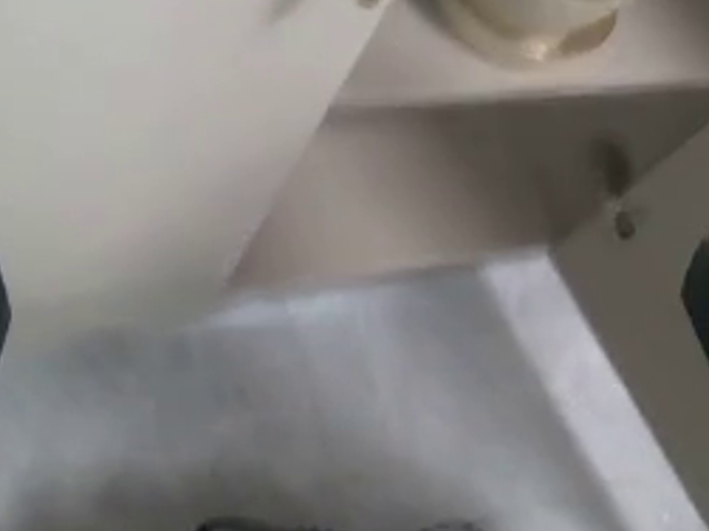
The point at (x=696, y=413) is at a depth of 89 cm.
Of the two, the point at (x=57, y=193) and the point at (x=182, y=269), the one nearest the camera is the point at (x=57, y=193).
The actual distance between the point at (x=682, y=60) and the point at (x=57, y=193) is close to 48 cm.
